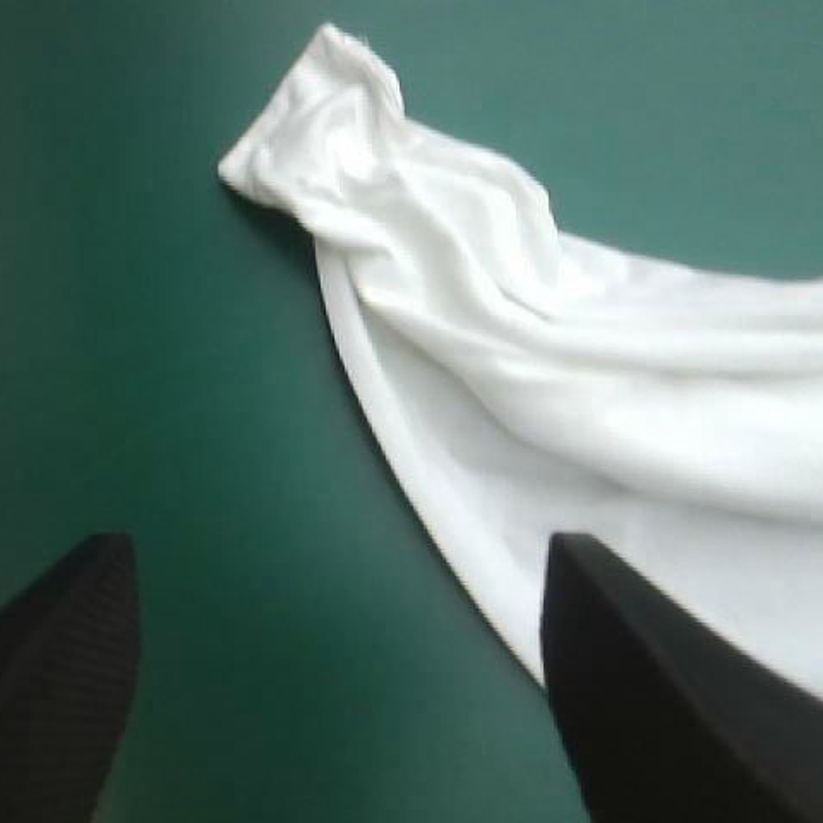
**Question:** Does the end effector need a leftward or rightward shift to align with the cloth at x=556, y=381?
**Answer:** right

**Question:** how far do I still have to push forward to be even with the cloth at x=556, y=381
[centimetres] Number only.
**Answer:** 17.9

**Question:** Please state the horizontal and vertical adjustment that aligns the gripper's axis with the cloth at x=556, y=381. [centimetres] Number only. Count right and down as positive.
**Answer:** (7.8, 3.9)

